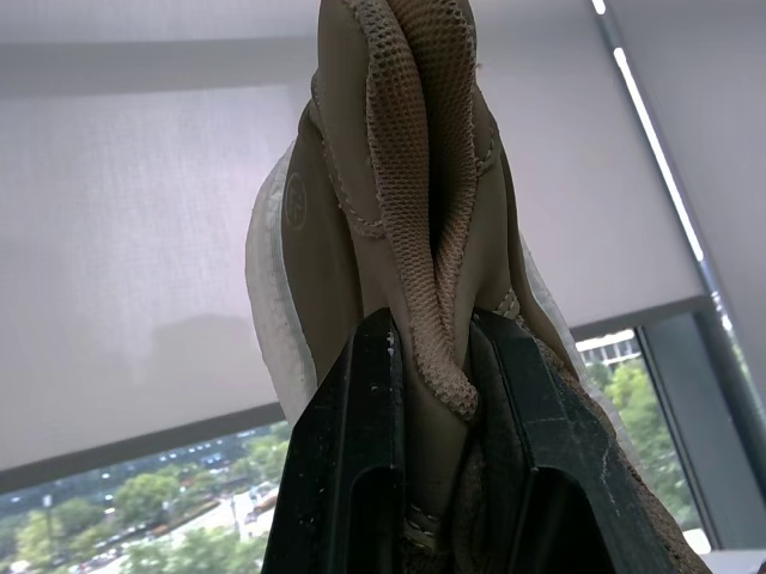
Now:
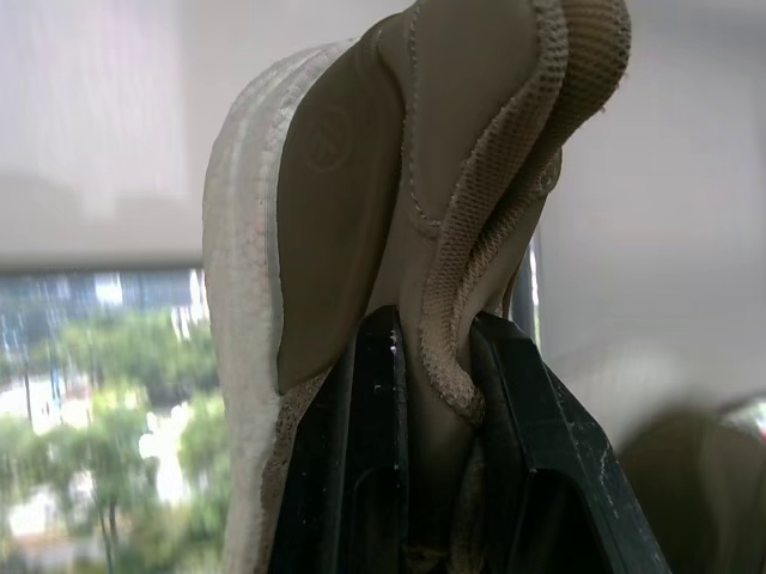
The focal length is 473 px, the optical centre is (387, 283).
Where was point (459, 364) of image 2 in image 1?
on the gripper
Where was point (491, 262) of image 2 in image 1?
on the gripper
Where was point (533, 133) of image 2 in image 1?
on the gripper
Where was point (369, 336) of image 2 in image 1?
on the gripper
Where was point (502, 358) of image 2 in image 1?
on the gripper
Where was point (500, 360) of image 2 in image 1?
on the gripper
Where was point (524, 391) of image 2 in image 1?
on the gripper
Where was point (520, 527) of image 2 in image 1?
on the gripper
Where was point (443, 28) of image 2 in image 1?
moved
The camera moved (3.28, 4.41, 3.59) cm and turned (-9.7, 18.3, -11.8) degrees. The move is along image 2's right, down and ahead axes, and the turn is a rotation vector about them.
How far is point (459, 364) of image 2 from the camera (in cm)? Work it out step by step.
Same point in image 1: it moves with the camera, so can't triangulate
Depth ≈ 7.9 cm
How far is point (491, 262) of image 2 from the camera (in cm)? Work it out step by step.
Same point in image 1: it moves with the camera, so can't triangulate
Depth ≈ 7.8 cm
